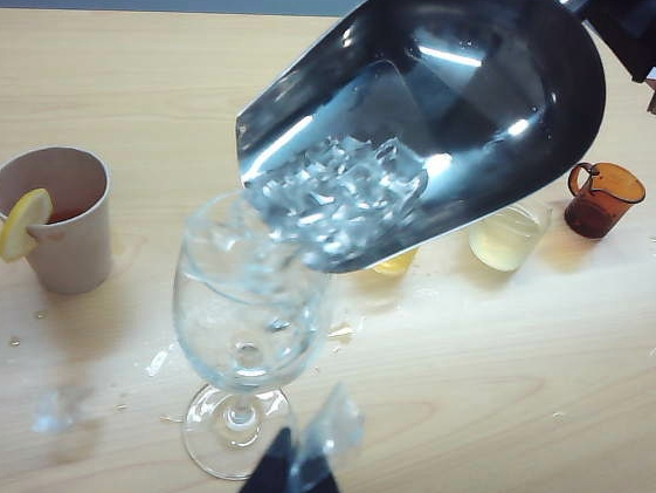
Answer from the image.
Input: As seen in the photo, which lies farther from the camera: the spot at (476, 424) or the scoop at (490, 84)?
a: the spot at (476, 424)
b: the scoop at (490, 84)
Output: a
Input: Compute the norm of the vector from the goblet at (249, 319) to the scoop at (490, 84).
a: 16.0 cm
b: 25.8 cm
c: 41.9 cm
Output: a
Input: How far does the goblet at (249, 319) lie from the point of view of this shot?
a: 23.5 cm
b: 10.8 cm
c: 15.9 cm
Output: a
Input: From the camera's point of view, is the spot at (85, 264) or the spot at (128, 123) farther away?
a: the spot at (85, 264)
b: the spot at (128, 123)
Output: b
Input: Can you tell how far the spot at (457, 4) is from the camera?
a: 25.4 cm
b: 11.7 cm
Output: a
